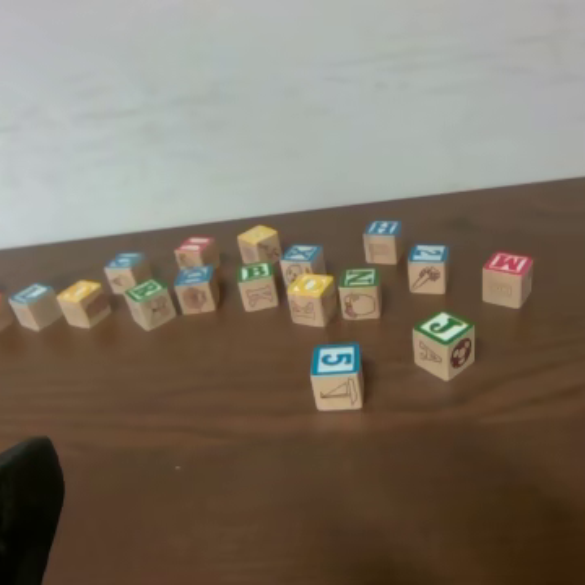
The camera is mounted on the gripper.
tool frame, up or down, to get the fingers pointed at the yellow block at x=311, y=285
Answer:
Down
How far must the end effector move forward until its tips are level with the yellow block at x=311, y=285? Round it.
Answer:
About 0.31 m
